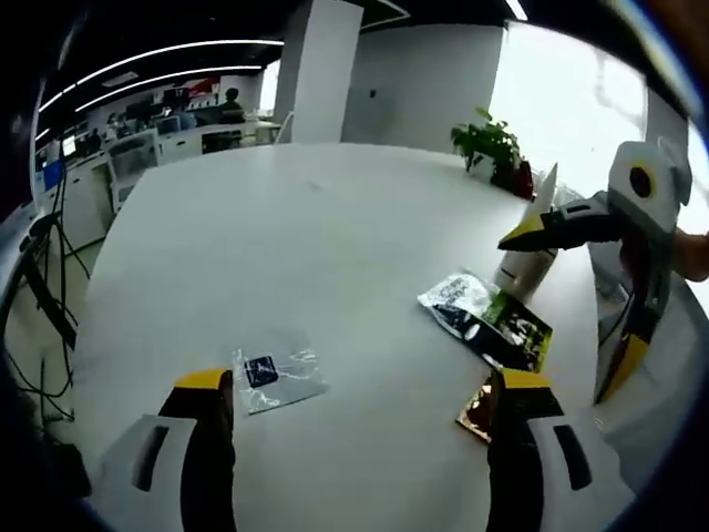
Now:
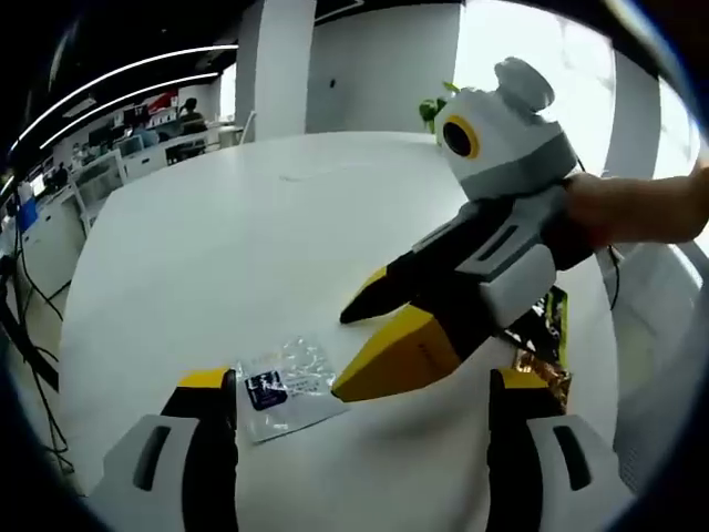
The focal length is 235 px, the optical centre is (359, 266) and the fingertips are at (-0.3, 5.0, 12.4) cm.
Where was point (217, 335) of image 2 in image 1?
[227, 320]
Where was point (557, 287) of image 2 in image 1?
[544, 321]
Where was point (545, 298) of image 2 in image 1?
[527, 330]
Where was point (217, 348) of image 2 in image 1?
[223, 329]
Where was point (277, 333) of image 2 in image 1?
[278, 324]
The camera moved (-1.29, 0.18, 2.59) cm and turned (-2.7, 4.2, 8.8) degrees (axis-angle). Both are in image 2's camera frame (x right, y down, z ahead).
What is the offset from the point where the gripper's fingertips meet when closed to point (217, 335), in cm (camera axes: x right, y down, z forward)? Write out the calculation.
Match in image 1: (227, 320)
Lens distortion: too large to triangulate
Depth by eye ≈ 14.3 cm
Right of the camera ≈ -10.3 cm
Down from the camera ≈ 5.0 cm
From the fingertips = (right, down, depth) - fingertips = (-10.3, 5.0, 14.3) - (-0.3, 5.0, 12.4) = (-10.0, 0.0, 1.9) cm
Between the fingers? no
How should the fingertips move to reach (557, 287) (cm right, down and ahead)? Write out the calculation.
Match in image 1: (544, 321)
Lens distortion: too large to triangulate
Depth by eye ≈ 20.6 cm
Right of the camera ≈ 23.9 cm
Down from the camera ≈ 2.6 cm
From the fingertips = (right, down, depth) - fingertips = (23.9, 2.6, 20.6) - (-0.3, 5.0, 12.4) = (24.2, -2.4, 8.2) cm
Between the fingers? no
